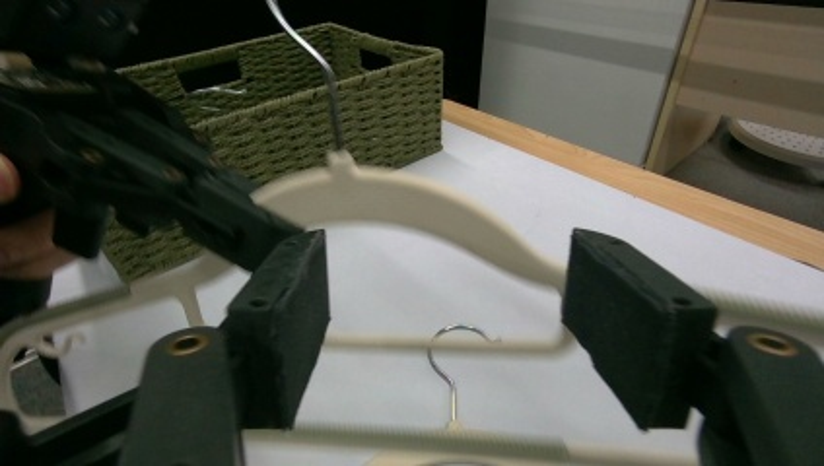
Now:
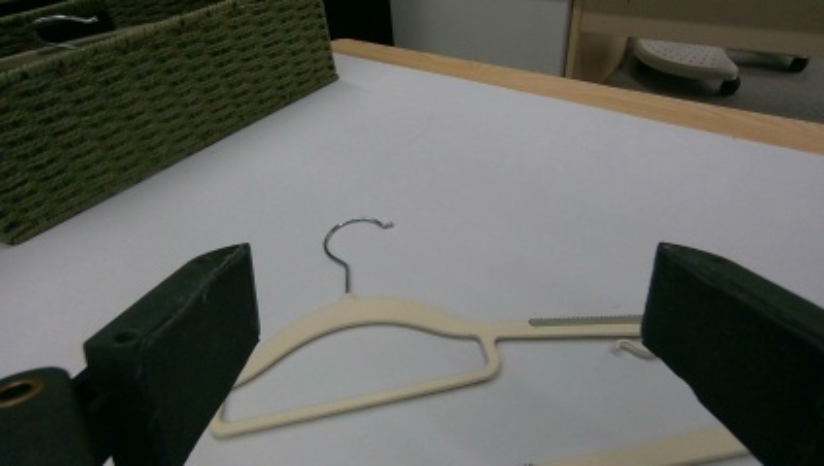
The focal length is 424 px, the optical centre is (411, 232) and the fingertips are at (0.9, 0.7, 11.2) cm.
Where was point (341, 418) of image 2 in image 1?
out of view
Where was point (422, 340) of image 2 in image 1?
out of view
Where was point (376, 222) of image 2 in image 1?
[481, 334]
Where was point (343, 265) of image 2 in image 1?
[447, 383]
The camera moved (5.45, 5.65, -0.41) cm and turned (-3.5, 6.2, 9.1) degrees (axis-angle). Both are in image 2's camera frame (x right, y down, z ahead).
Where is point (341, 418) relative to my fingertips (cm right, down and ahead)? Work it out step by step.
Match in image 1: out of view, so can't triangulate
Depth ~ 21.1 cm
Right of the camera = (x - centre x) * depth / focal length = (341 - 411) * 21.1 / 424 = -3.5 cm
Down from the camera = (y - centre y) * depth / focal length = (418 - 232) * 21.1 / 424 = 9.3 cm
Offset = (right, down, depth) - fingertips = (-3.5, 9.3, 21.1) - (0.9, 0.7, 11.2) = (-4.4, 8.6, 9.9) cm
Between the fingers? no
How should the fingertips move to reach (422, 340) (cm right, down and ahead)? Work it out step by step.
Match in image 1: out of view, so can't triangulate
Depth ~ 23.9 cm
Right of the camera = (x - centre x) * depth / focal length = (422 - 411) * 23.9 / 424 = 0.6 cm
Down from the camera = (y - centre y) * depth / focal length = (340 - 232) * 23.9 / 424 = 6.1 cm
Offset = (right, down, depth) - fingertips = (0.6, 6.1, 23.9) - (0.9, 0.7, 11.2) = (-0.3, 5.4, 12.7) cm
Between the fingers? no
